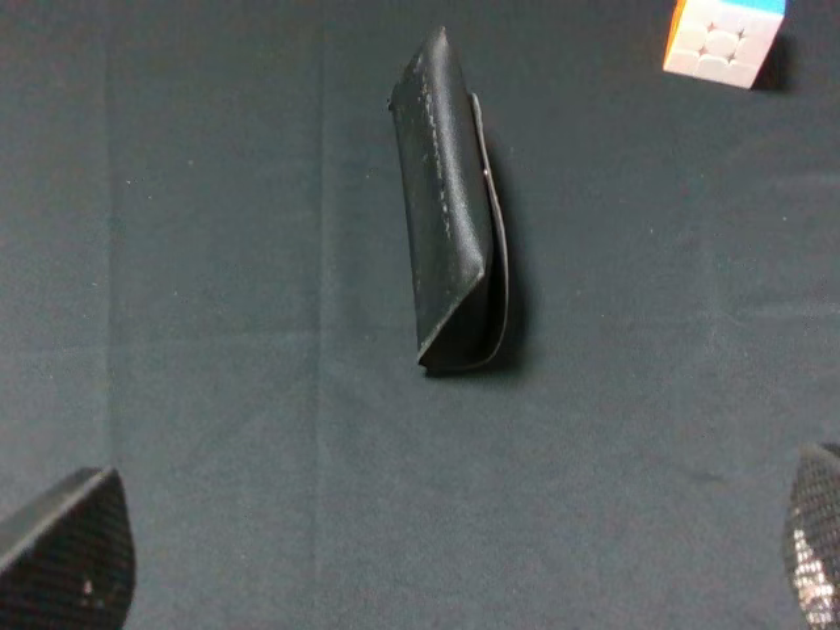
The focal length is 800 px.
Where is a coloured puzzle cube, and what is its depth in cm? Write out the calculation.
Location: (722, 38)
Endpoints: (672, 26), (771, 45)
Apparent span = √((771 - 672)² + (45 - 26)²) = 101 px
True span ≈ 6.0 cm
Distance = focal length · true span / apparent span = 800 · 6.0 / 101 = 47.5 cm
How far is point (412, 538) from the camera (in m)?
0.35
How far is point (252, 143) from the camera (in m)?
0.47
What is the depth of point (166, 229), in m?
0.44
